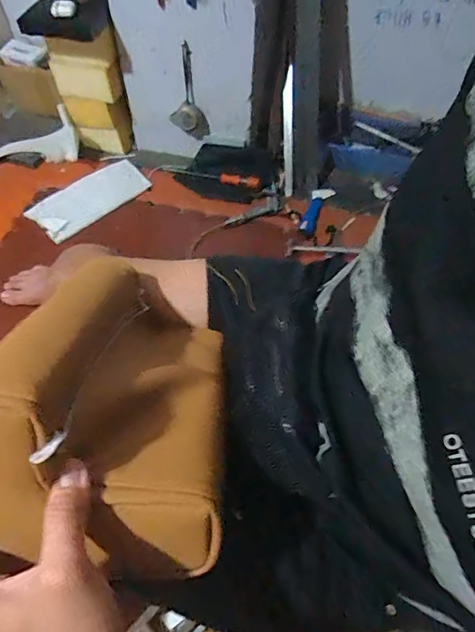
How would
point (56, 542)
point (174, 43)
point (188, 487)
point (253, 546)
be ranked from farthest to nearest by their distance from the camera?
point (174, 43), point (253, 546), point (188, 487), point (56, 542)

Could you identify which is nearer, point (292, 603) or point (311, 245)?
point (292, 603)

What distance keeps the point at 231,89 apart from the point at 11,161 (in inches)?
23.61

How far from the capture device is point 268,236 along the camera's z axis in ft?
3.491

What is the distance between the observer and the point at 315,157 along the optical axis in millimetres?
1184

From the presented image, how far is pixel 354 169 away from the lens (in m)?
1.189

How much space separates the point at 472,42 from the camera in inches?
42.76

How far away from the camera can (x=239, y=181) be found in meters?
1.146

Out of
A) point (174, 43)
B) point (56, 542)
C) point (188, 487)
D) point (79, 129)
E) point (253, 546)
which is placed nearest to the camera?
point (56, 542)

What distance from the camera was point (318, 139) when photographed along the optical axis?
119.2 centimetres

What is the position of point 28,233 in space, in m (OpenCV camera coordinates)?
(-0.477, -0.189, 1.021)

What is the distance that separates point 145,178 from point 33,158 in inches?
12.25

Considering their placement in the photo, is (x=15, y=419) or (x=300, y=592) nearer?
(x=15, y=419)

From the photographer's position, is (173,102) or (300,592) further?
(173,102)

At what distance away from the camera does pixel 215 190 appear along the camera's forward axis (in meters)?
1.141

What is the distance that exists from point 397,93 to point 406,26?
0.150 m

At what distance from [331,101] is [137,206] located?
59.2cm

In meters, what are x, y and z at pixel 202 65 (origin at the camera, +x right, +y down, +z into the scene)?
(-0.082, -0.588, 1.051)

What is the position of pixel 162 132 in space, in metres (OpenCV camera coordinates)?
(-0.197, -0.483, 1.181)

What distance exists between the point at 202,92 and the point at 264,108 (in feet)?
0.542

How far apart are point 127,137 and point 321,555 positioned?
3.687 ft

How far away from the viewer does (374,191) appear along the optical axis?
116.7cm

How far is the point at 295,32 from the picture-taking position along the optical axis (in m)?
1.089
